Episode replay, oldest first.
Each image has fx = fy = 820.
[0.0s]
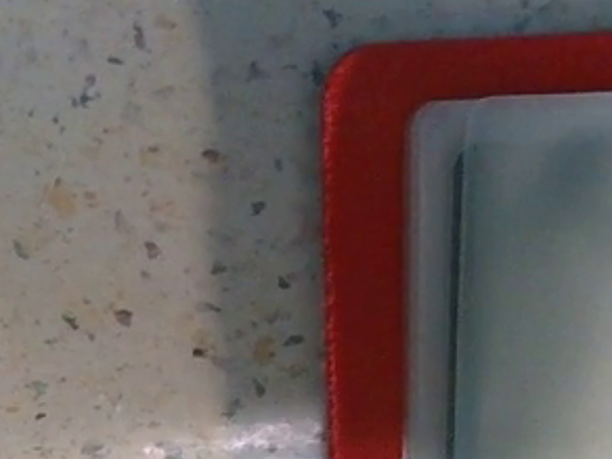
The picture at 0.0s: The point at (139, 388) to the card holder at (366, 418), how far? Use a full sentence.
Taking depth into account, the point at (139, 388) and the card holder at (366, 418) are 1.2 inches apart.
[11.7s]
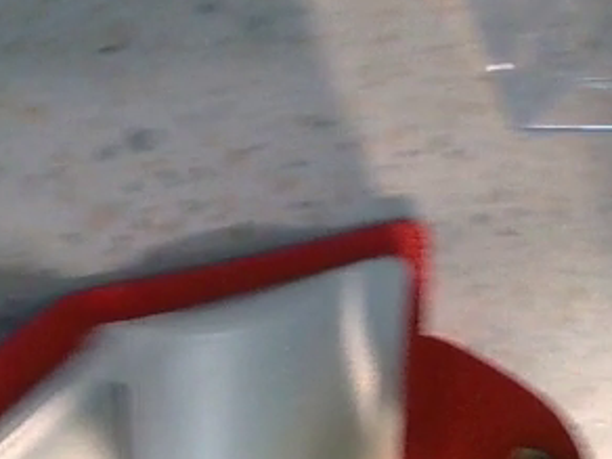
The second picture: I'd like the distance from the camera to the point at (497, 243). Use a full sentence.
The distance between the lens and the point at (497, 243) is 8.4 inches.
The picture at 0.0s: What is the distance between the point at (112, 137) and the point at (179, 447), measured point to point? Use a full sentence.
Between the point at (112, 137) and the point at (179, 447), the distance is 1.7 inches.
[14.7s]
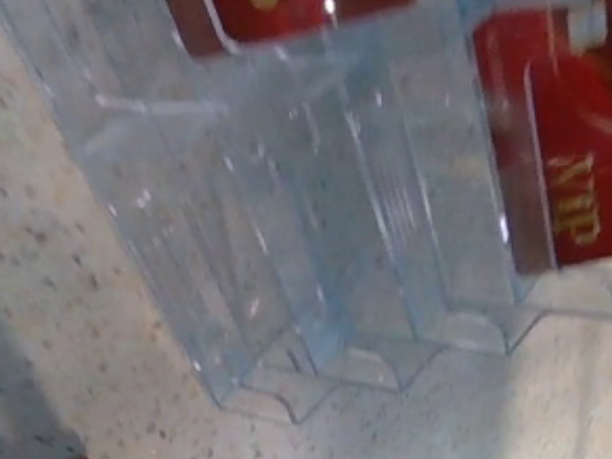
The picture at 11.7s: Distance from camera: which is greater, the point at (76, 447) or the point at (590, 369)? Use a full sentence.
Between the point at (76, 447) and the point at (590, 369), the more distant from the lens is the point at (590, 369).
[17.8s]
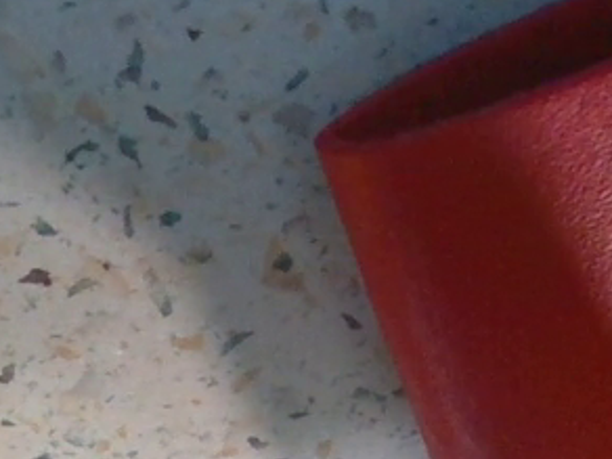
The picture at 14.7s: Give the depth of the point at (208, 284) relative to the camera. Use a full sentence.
In camera coordinates, the point at (208, 284) has a depth of 9.7 inches.
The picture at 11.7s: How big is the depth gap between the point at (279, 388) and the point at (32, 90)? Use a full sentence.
The range offset of the point at (279, 388) beyond the point at (32, 90) is 1.3 inches.
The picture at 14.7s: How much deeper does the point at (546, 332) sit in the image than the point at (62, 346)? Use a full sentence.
From the camera, the point at (546, 332) is more distant than the point at (62, 346) by 9.6 inches.
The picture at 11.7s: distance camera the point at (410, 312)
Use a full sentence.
The depth of the point at (410, 312) is 7.5 inches.
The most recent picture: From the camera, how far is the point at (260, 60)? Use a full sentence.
Looking through the camera, the point at (260, 60) is about 2.8 inches away.
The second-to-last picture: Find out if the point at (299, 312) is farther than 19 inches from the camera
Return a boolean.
False
